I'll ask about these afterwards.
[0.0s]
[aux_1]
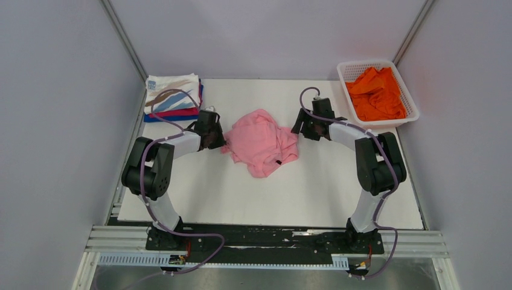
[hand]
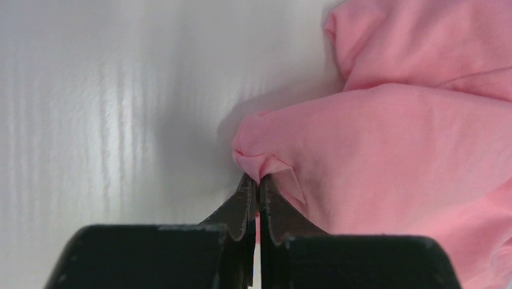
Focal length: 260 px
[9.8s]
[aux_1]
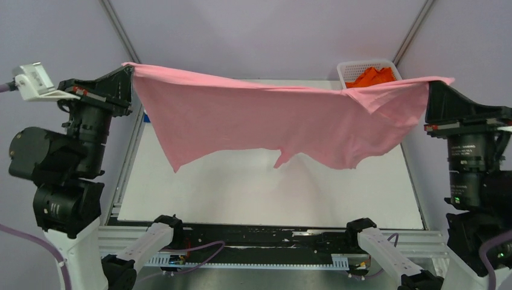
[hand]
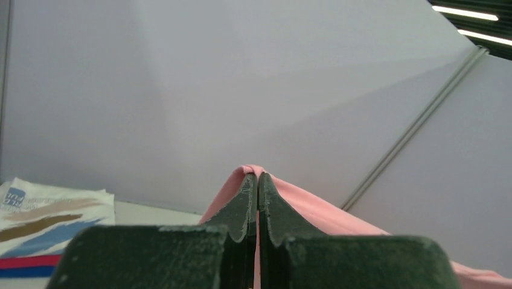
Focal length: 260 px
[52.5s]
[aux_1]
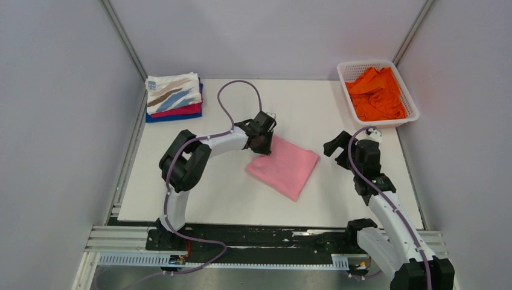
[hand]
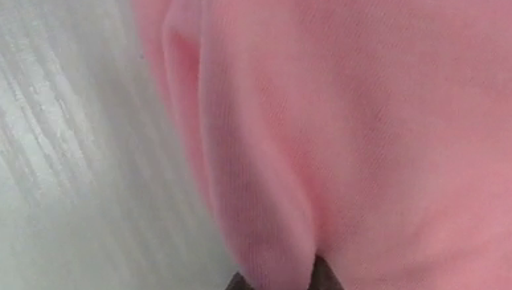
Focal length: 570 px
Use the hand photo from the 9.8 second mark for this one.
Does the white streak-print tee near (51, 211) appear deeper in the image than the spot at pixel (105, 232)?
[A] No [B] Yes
[B]
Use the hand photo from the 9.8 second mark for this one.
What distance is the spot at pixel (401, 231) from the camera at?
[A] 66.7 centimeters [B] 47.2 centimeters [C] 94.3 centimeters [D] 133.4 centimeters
[C]
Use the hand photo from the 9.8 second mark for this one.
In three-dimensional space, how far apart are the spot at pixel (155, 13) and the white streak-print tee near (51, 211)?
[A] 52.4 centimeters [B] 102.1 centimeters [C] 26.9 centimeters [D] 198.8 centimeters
[A]
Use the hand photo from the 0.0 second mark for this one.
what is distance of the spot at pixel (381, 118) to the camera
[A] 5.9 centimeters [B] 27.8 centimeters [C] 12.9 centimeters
[C]
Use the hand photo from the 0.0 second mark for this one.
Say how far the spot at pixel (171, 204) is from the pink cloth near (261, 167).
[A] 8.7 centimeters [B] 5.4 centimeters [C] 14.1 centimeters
[B]
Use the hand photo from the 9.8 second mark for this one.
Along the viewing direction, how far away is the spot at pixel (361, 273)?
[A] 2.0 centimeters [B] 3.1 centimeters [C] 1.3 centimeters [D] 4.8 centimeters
[B]
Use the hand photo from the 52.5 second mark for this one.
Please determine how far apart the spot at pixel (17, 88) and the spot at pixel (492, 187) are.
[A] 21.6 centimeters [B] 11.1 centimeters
[B]
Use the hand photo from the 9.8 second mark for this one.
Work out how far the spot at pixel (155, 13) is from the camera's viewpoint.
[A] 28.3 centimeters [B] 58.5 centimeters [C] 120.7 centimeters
[B]
